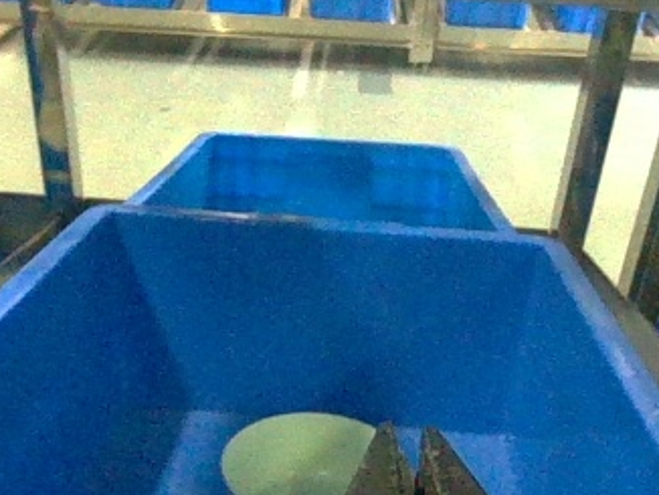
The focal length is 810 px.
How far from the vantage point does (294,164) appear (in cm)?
102.8

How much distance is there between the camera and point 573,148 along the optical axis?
3.236ft

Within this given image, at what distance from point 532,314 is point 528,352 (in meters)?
0.029

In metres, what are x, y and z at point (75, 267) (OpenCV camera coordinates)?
(-0.167, 0.013, 0.531)

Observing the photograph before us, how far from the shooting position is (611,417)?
418 millimetres

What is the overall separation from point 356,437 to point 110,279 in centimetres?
21.3

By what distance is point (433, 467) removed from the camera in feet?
0.292

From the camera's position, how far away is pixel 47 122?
3.222 ft

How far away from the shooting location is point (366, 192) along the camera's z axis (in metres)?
1.036

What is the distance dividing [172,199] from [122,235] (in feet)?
0.661

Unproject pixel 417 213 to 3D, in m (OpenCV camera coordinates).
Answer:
(0.113, -0.044, 1.041)

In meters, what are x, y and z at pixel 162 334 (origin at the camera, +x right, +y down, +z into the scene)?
(-0.132, 0.069, 0.639)

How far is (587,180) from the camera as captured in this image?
987 millimetres

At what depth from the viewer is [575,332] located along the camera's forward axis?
1.639 feet

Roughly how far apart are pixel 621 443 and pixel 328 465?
9.16 inches

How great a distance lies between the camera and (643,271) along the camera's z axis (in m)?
1.000
